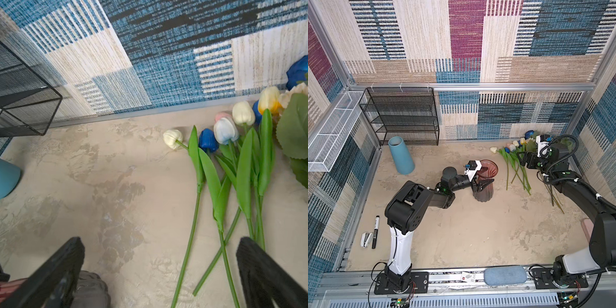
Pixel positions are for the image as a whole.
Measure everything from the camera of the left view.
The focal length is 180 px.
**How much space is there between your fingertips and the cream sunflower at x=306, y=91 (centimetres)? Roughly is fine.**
28 cm.

